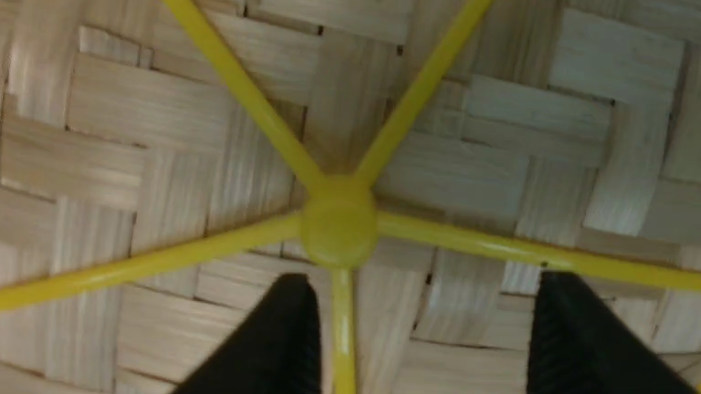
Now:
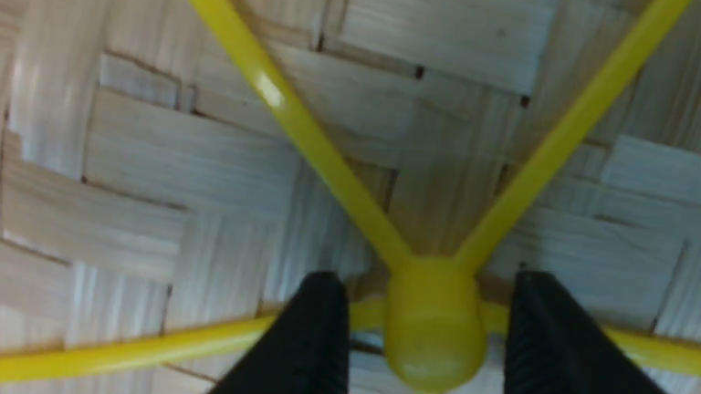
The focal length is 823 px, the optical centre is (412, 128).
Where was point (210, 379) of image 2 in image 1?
[169, 293]
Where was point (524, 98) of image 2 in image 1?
[399, 47]
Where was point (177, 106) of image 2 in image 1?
[139, 64]
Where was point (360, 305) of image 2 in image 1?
[283, 219]
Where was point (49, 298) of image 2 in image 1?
[37, 231]
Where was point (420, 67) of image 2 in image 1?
[320, 27]
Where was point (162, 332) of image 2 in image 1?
[129, 254]
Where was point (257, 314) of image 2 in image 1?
[205, 233]
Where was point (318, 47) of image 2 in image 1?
[243, 14]
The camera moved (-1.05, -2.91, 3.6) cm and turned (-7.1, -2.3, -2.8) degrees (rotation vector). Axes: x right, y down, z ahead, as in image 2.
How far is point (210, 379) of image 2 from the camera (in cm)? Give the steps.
In image 1: (169, 293)
Lens distortion: small
Without the rotation = (169, 293) rotated by (7.1, 2.3, 2.8) degrees = (203, 177)
Parallax in y = 177 - 379 = -202 px
Pixels from centre = 177 - 128 = 49 px
Depth = (focal length * move down - pixels from centre * move ahead) / parallax = (823 * (-2.91) - 49 * 3.6) / (-202) = (-2394.93 - 176.4) / (-202) = -2571.33 / (-202) = 12.7 cm
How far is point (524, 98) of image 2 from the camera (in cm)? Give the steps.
In image 1: (399, 47)
Lens distortion: small
Without the rotation = (399, 47) rotated by (7.1, 2.3, 2.8) degrees = (439, -58)
Parallax in y = -58 - 98 = -156 px
Pixels from centre = -58 - 128 = -186 px
Depth = (focal length * move down - pixels from centre * move ahead) / parallax = (823 * (-2.91) - (-186) * 3.6) / (-156) = (-2394.93 - (-669.6)) / (-156) = -1725.33 / (-156) = 11.1 cm
